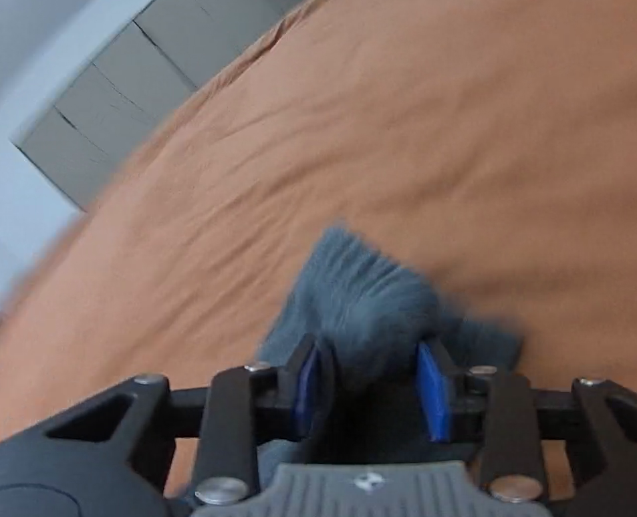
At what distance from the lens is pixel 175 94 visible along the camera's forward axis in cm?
355.4

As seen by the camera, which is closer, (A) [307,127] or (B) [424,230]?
(B) [424,230]

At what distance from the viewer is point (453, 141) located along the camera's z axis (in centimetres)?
41.3

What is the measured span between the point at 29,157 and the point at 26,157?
26 mm

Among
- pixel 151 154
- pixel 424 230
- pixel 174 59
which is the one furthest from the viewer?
pixel 174 59

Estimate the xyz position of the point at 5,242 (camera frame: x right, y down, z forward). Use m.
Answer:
(-2.612, -0.095, 3.614)

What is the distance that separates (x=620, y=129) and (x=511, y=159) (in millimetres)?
86

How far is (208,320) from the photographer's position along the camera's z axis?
1.627 ft

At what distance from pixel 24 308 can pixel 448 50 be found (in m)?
1.333

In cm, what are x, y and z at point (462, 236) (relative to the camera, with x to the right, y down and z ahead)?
(9.7, -1.5, 33.1)

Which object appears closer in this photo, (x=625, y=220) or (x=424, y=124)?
(x=625, y=220)

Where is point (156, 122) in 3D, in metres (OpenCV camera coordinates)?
(-1.243, -1.003, 3.593)

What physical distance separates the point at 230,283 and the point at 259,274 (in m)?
0.043

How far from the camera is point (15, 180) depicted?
3.478 m

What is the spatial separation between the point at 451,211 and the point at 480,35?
0.953 ft

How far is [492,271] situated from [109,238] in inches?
37.70

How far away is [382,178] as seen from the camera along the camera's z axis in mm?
453

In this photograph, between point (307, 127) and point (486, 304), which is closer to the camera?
point (486, 304)

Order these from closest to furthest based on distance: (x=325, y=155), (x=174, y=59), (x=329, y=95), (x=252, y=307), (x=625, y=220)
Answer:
(x=625, y=220), (x=252, y=307), (x=325, y=155), (x=329, y=95), (x=174, y=59)

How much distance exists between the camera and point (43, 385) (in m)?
0.753

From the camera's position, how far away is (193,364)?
1.501ft

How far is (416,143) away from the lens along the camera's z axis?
0.452m

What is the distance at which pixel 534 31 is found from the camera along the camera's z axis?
1.455ft
